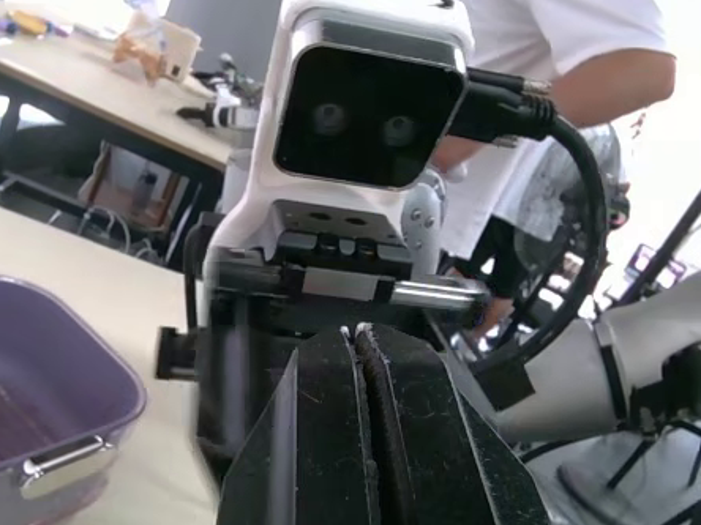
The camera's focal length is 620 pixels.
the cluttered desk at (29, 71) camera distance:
1116mm
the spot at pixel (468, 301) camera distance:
179mm
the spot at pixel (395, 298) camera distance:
170mm
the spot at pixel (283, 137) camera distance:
161mm
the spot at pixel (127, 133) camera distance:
1164mm
